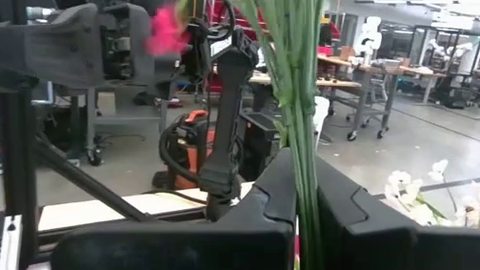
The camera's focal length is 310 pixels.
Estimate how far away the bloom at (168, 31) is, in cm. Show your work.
Physical size ≈ 5.0 cm
Opposite edges: (168, 7), (168, 53)
Size in the image = 53 − 7 = 46 px
Distance = focal length × physical size / size in the image = 310 × 5.0 / 46 = 33.7 cm
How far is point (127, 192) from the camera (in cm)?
214.9
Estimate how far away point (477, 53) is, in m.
4.858
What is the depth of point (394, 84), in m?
4.077
